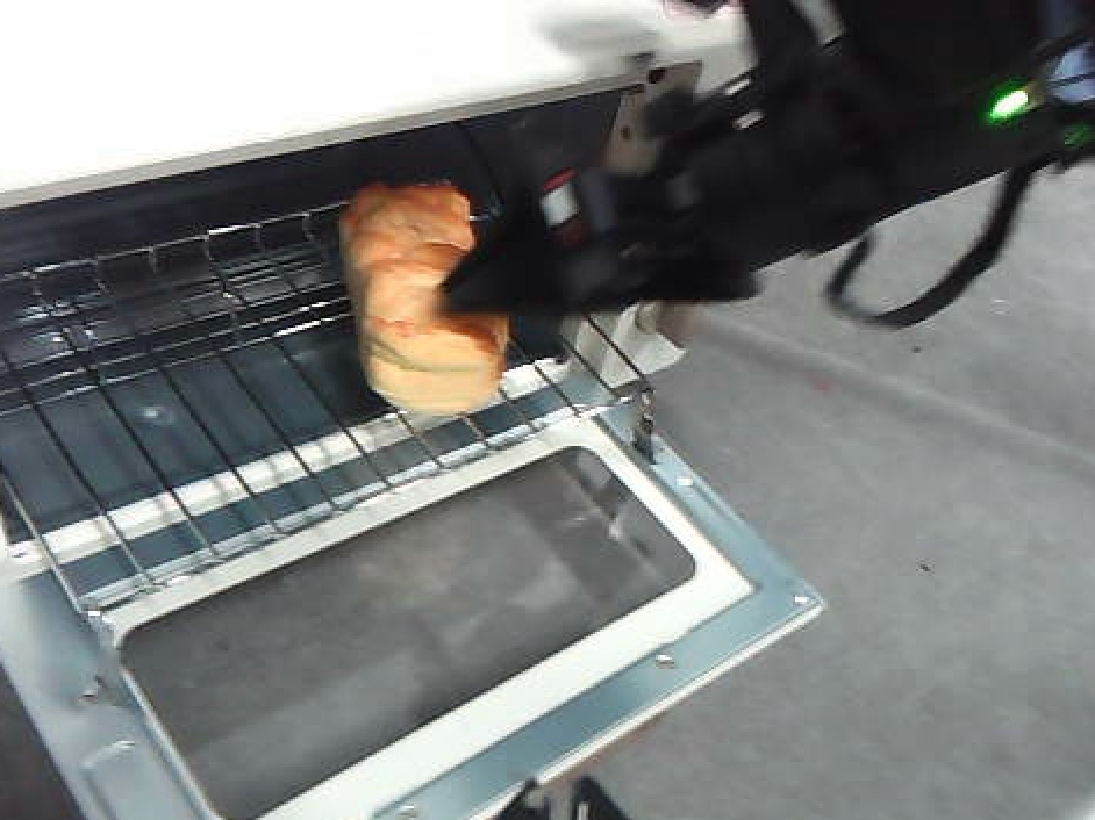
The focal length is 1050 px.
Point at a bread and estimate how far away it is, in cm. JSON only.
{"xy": [433, 361], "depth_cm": 41.6}
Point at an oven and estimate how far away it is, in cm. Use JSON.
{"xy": [298, 621], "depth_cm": 43.7}
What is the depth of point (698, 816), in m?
0.42
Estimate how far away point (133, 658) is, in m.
0.41
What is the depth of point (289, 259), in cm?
50.9
